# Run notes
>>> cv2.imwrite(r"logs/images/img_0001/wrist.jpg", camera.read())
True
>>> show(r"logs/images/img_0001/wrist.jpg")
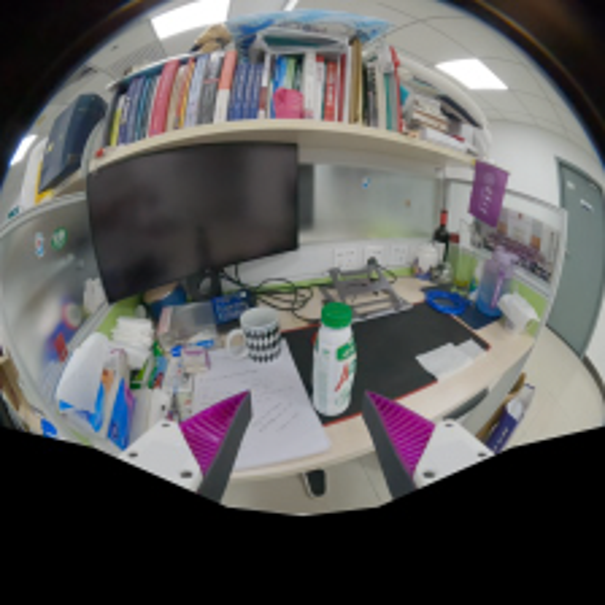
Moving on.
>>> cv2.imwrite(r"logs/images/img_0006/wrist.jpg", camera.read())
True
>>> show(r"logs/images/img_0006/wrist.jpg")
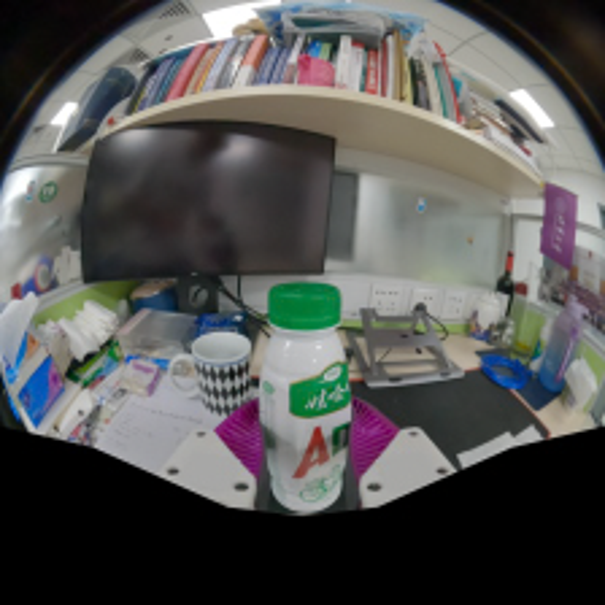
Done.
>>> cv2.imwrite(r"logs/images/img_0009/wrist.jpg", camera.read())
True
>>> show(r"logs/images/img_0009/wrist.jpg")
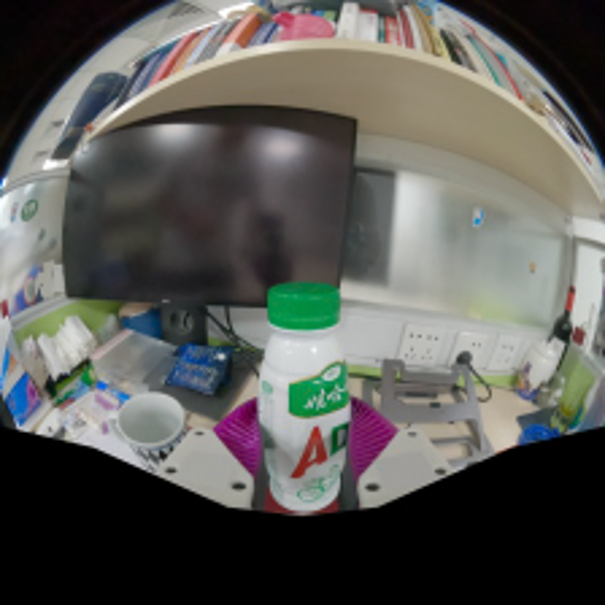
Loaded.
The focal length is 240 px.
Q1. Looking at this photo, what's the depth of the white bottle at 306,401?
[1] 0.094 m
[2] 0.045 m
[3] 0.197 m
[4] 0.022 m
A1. [1] 0.094 m

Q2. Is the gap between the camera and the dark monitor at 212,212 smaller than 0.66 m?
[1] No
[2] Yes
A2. [2] Yes

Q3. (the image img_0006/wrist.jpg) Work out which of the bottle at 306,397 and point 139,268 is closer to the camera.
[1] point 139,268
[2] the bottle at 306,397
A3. [2] the bottle at 306,397

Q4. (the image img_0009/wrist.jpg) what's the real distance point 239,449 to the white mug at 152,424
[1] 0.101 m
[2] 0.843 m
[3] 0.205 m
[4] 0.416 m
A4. [3] 0.205 m

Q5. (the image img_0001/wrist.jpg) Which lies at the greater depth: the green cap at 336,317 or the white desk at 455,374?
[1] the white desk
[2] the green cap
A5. [1] the white desk

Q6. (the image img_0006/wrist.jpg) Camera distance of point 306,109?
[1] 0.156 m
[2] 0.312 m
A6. [2] 0.312 m

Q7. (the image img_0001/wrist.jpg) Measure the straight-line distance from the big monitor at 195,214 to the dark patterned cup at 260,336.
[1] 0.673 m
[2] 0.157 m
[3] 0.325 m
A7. [3] 0.325 m

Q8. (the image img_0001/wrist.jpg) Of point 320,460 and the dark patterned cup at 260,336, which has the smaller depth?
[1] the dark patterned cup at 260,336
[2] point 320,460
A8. [2] point 320,460

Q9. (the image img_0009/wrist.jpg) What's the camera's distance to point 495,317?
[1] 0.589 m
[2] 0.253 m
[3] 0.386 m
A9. [3] 0.386 m

